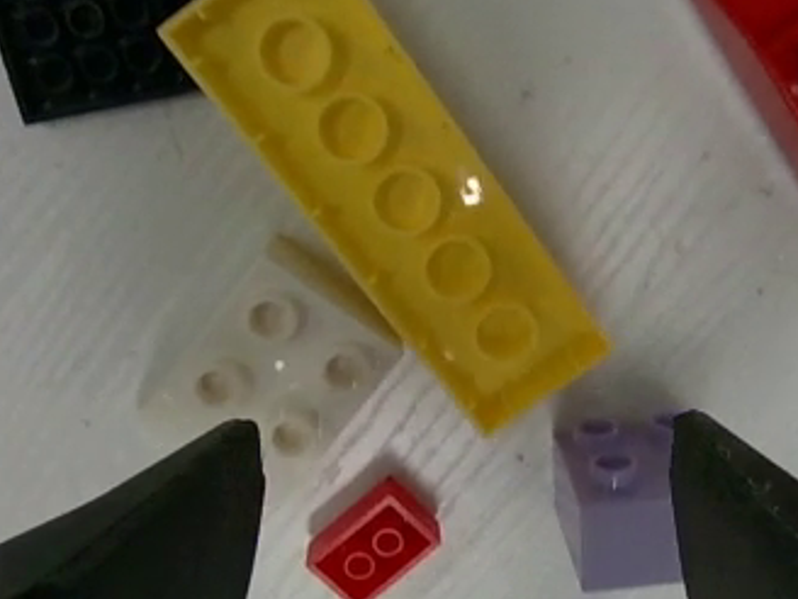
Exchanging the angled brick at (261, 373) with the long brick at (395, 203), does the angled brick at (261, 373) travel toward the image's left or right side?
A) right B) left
A)
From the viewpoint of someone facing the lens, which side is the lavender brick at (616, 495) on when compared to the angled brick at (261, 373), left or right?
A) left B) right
A)
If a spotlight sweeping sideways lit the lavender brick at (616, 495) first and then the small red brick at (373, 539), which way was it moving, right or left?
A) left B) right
A)
